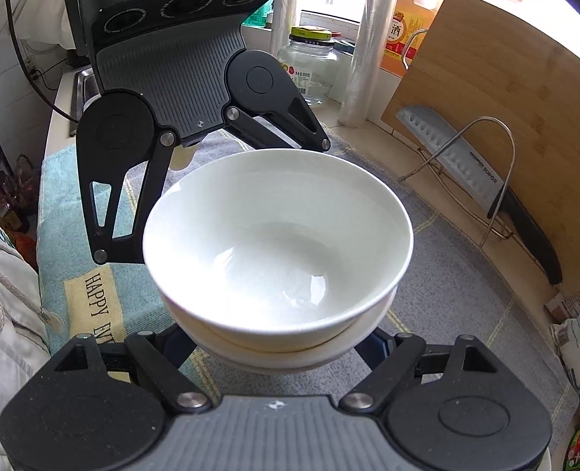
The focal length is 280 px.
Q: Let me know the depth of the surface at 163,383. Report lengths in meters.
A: ~0.059 metres
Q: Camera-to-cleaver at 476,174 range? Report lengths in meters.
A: ~0.278 metres
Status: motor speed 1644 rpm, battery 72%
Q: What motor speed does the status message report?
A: The motor speed is 1644 rpm.
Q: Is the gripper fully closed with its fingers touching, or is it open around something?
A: It is open around a white bowl.
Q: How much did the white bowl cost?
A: Can't tell from the photo
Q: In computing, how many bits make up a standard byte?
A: Eight bits
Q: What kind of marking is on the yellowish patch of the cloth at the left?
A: Dark printed lettering
